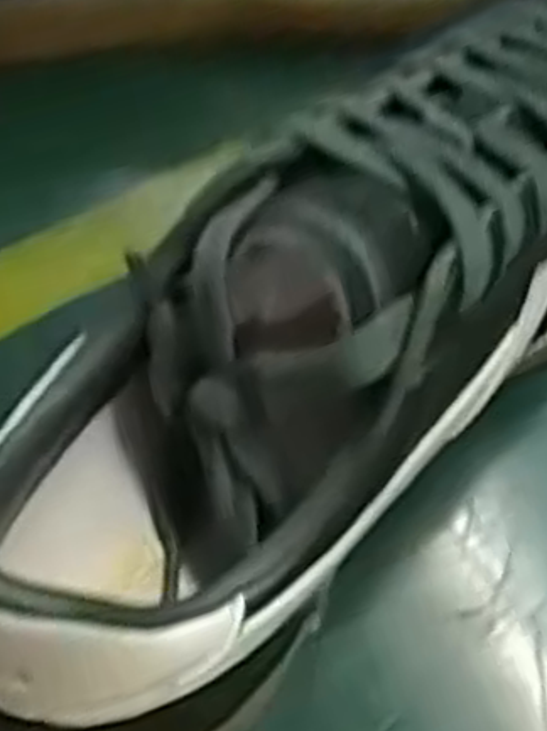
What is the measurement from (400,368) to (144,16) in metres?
0.175

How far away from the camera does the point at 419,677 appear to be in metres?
0.304

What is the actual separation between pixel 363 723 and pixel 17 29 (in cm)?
21.6

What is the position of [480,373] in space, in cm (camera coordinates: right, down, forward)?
(4.5, 0.2, 27.6)

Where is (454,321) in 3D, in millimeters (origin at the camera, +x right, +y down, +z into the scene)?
(35, -8, 242)

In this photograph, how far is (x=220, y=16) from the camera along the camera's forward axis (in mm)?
366

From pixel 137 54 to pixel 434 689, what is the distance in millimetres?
198

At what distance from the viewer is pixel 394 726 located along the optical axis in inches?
11.80

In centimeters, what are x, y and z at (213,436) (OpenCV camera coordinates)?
(-1.2, 1.5, 26.5)

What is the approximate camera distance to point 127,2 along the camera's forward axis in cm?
36.4

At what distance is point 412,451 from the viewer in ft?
0.874

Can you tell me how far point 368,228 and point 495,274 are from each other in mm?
27

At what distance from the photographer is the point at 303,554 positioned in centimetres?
24.7

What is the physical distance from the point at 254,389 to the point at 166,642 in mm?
55

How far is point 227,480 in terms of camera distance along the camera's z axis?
26.6 cm

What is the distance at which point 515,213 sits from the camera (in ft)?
0.847

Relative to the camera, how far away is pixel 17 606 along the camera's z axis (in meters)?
0.212

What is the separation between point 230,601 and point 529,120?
0.414ft
